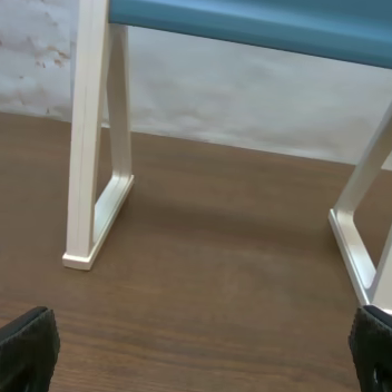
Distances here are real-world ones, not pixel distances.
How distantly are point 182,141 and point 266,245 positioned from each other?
28.0 centimetres

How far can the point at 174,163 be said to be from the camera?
0.552 m

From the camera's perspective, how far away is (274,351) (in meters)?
0.293

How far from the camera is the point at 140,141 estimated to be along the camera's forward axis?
602 millimetres

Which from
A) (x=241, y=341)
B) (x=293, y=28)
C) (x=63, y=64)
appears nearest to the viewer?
(x=293, y=28)

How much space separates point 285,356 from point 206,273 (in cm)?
10.7

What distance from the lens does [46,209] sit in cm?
41.4

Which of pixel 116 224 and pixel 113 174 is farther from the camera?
pixel 113 174

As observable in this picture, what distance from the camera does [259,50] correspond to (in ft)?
1.857

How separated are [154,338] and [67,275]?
0.103 metres

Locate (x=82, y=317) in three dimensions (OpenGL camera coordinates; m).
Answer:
(-0.092, -0.099, -0.297)

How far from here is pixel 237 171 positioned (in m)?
0.557

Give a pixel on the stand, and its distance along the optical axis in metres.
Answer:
[284,25], 0.272 metres

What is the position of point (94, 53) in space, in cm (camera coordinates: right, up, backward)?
(-8.0, 11.2, -28.7)

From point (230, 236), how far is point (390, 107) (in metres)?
0.215

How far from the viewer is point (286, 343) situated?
30.1 cm

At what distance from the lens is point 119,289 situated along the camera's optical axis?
329 mm
